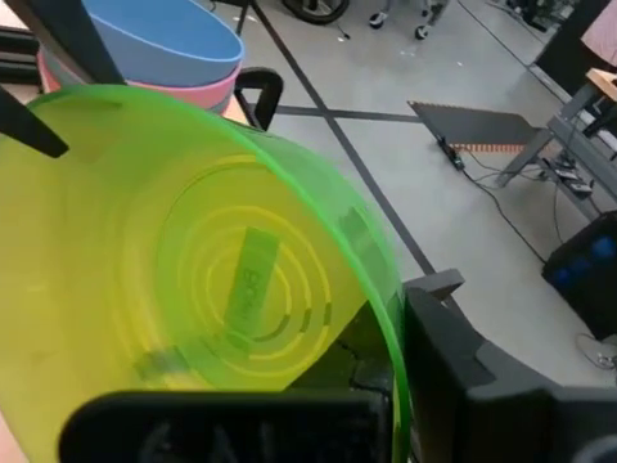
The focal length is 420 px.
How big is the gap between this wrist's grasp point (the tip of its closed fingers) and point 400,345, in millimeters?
28

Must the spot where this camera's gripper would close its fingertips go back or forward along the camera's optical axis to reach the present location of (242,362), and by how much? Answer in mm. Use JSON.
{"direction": "forward", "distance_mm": 50}

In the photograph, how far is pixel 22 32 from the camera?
490mm

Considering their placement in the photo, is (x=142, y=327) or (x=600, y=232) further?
(x=600, y=232)

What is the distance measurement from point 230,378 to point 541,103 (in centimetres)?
460.1

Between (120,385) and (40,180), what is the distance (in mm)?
76

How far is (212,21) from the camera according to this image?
0.404m

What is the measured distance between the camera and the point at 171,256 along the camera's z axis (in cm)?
15.8

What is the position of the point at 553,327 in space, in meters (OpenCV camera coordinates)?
(1.191, 0.466, 1.898)

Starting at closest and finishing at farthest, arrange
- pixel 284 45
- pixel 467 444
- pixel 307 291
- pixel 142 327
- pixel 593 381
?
1. pixel 467 444
2. pixel 307 291
3. pixel 142 327
4. pixel 593 381
5. pixel 284 45

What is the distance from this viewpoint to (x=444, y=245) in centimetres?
197.1

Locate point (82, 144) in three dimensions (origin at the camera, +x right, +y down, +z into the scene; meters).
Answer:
(-0.065, -0.025, 0.128)

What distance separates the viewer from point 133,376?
0.527 ft

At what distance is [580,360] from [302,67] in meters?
2.180

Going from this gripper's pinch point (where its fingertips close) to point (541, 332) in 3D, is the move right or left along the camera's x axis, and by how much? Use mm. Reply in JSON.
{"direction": "right", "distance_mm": 1076}

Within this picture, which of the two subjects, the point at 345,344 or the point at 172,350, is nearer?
the point at 345,344

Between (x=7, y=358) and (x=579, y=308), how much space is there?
243.0cm

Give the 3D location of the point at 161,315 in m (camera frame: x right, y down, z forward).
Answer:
(-0.056, 0.032, 0.164)

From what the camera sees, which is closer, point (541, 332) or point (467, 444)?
point (467, 444)

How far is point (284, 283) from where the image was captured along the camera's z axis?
14.6cm

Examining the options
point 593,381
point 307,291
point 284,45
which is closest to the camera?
point 307,291

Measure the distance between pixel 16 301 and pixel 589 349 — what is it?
2.359 m

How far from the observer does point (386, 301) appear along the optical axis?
3.24 inches

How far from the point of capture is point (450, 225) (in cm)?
209.1

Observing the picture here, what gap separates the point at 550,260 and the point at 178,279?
2.365m

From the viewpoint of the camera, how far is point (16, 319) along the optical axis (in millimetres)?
146

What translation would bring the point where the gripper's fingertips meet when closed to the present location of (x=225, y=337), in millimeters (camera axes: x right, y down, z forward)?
(-52, 21, 52)
